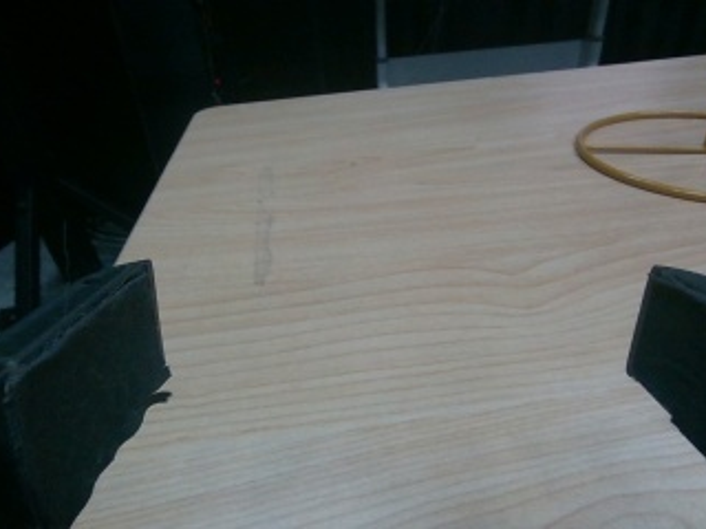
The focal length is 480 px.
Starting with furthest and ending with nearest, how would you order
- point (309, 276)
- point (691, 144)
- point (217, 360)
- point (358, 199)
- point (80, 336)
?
1. point (691, 144)
2. point (358, 199)
3. point (309, 276)
4. point (217, 360)
5. point (80, 336)

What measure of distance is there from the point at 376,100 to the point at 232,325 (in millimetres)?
347

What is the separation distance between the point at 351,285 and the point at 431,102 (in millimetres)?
304

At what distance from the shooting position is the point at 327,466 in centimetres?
15.0

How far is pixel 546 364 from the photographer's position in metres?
0.178

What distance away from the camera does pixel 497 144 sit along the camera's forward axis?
365 mm

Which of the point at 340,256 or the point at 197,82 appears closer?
the point at 340,256

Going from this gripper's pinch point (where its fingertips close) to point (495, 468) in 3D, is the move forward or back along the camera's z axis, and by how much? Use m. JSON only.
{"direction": "forward", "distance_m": 0.032}

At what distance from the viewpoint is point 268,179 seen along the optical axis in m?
0.340

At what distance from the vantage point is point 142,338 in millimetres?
80

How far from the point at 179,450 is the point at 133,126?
4.391 ft

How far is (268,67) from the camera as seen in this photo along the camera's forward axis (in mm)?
1734

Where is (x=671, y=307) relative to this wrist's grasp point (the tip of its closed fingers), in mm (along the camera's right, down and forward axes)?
(45, 0, -32)

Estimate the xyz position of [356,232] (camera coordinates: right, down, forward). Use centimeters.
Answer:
(0.2, -1.8, 27.0)

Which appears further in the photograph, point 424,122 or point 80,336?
point 424,122

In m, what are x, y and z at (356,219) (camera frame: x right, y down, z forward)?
(0.002, -0.027, 0.283)

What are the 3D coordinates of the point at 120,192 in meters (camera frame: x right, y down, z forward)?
(-0.666, -0.205, 1.361)

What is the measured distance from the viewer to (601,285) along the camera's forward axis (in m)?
0.214

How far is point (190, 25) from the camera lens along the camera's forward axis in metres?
1.247

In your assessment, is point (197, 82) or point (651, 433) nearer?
point (651, 433)

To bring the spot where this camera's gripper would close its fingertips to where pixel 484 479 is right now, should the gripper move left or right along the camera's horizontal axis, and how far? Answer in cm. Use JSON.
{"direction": "right", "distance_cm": 3.0}

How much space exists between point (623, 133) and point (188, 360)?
0.351 metres

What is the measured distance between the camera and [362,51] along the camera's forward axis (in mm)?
1610

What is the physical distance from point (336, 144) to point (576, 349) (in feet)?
0.860

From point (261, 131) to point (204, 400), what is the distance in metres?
0.308

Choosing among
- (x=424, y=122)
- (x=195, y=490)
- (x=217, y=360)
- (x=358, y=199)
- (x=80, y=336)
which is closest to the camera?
(x=80, y=336)

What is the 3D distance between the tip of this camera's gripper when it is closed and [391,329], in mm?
90
